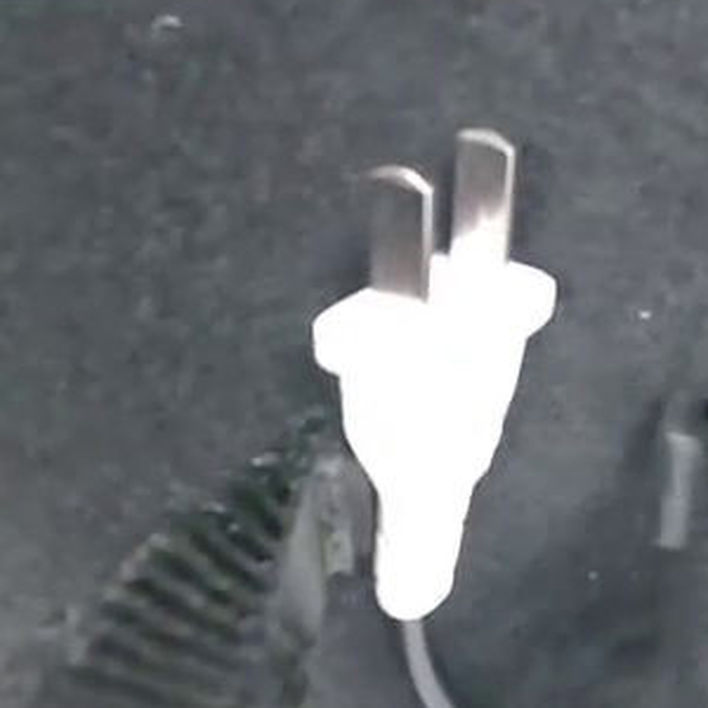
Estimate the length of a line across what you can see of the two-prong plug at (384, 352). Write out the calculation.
Real size ≈ 2.2 cm
Opposite edges: (312, 326), (511, 399)
Apparent size = √((511 - 312)² + (399 - 326)²) = 212 px
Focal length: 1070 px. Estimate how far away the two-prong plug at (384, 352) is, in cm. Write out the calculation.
Depth = focal length · real size / apparent size = 1070 · 2.2 / 212 = 11.1 cm
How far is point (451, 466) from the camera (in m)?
0.112
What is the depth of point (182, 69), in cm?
10.3
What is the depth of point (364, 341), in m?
0.107
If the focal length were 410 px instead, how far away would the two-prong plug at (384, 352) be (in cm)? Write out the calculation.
Depth = focal length · real size / apparent size = 410 · 2.2 / 212 = 4.3 cm
